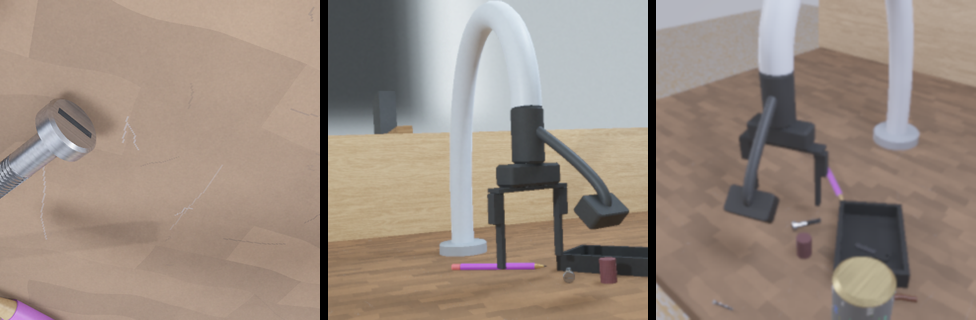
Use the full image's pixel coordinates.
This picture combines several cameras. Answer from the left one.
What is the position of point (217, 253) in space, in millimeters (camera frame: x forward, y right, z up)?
(149, 21, -34)

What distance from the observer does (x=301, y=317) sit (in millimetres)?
184

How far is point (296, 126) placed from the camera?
0.359 ft

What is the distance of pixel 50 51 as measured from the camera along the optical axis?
94 millimetres

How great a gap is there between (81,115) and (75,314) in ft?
0.369

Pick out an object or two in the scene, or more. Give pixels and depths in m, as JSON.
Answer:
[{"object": "bolt", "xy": [58, 136], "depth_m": 0.092}]

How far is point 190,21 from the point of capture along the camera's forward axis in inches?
3.51

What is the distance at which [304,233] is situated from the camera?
0.464ft

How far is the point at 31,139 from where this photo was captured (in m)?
0.101

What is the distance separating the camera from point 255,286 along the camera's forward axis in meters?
0.165

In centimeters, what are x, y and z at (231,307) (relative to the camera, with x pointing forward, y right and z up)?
(17.7, 3.1, -6.3)

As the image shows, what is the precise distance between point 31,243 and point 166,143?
0.216 ft

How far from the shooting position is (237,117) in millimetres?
107
